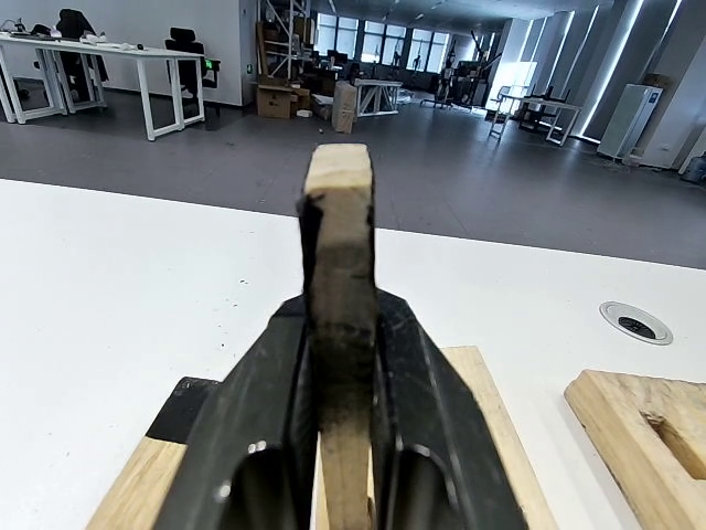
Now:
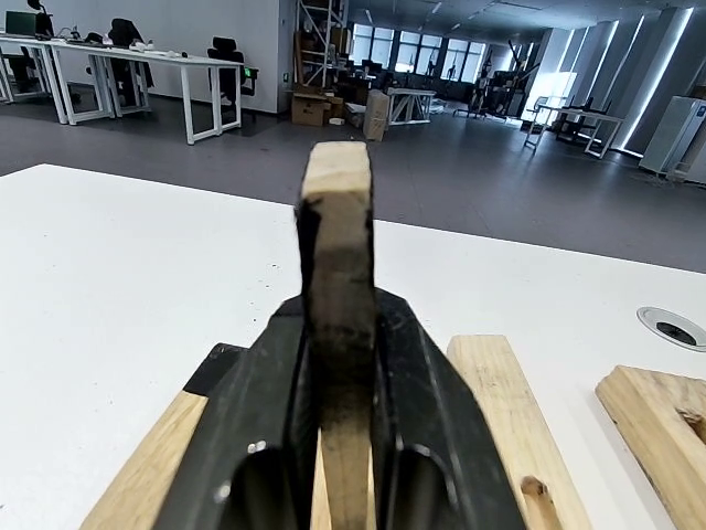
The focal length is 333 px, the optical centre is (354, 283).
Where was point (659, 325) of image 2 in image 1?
[620, 320]
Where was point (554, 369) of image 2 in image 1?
[526, 375]
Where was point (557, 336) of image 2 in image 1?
[527, 340]
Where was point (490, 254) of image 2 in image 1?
[461, 258]
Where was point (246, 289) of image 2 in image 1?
[216, 312]
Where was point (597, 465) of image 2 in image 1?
[569, 472]
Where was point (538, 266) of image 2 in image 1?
[507, 268]
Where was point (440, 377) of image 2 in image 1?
on the gripper
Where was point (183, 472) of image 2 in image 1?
on the gripper
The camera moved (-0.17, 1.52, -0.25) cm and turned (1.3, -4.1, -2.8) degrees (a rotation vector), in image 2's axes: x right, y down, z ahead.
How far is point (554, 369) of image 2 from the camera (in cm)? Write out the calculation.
Match in image 1: (526, 375)
Lens distortion: small
Corrected for the turn = (526, 375) rotated by (-1.3, 4.1, 2.8) degrees = (554, 396)
Parallax in y = 396 − 369 = 27 px
Pixels from centre = 396 − 283 = 113 px
Depth = (focal length × move down − pixels from centre × move ahead) ÷ parallax = (333 × 1.52 − 113 × (-0.25)) ÷ 27 = (506.16 − (-28.25)) ÷ 27 = 534.41 ÷ 27 = 19.8 cm
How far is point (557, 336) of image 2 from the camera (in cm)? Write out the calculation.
Match in image 1: (527, 340)
Lens distortion: small
Corrected for the turn = (527, 340) rotated by (-1.3, 4.1, 2.8) degrees = (556, 360)
Parallax in y = 360 − 336 = 24 px
Pixels from centre = 360 − 283 = 77 px
Depth = (focal length × move down − pixels from centre × move ahead) ÷ parallax = (333 × 1.52 − 77 × (-0.25)) ÷ 24 = (506.16 − (-19.25)) ÷ 24 = 525.41 ÷ 24 = 21.9 cm
